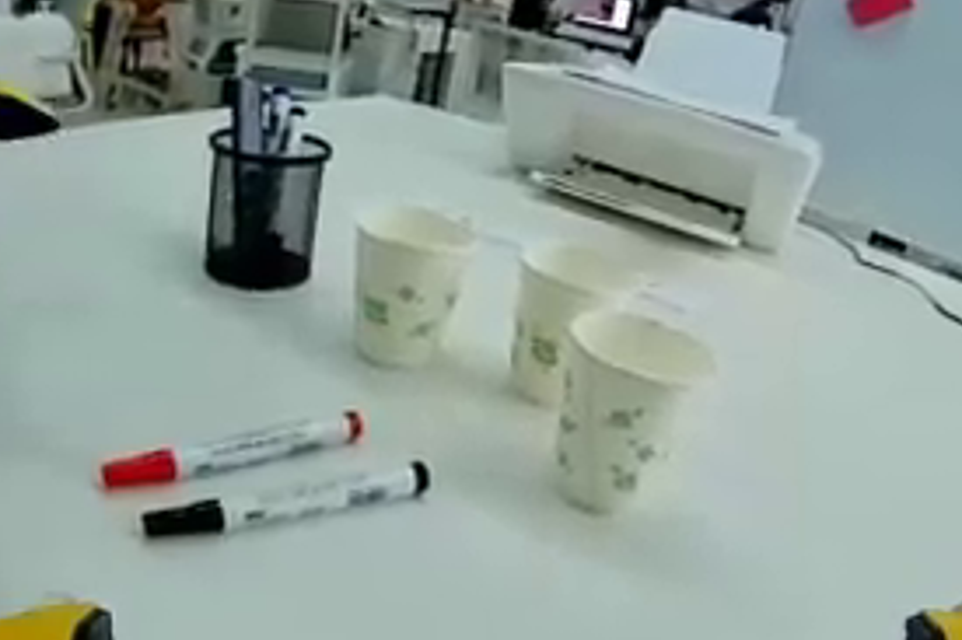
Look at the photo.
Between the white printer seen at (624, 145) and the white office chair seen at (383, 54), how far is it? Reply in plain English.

Somewhere around 3173mm.

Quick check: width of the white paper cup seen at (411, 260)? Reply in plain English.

My estimate is 60mm.

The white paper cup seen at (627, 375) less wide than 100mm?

Yes.

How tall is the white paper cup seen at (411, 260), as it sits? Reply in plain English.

It stands 83mm high.

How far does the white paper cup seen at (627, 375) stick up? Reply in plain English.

It's 83mm tall.

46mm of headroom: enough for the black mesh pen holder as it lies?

No.

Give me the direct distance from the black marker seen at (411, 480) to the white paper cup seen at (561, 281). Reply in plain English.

Around 141mm, point to point.

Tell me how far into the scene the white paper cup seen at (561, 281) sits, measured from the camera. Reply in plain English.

About 405mm.

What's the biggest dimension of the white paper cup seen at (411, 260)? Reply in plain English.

Around 99mm, longest side.

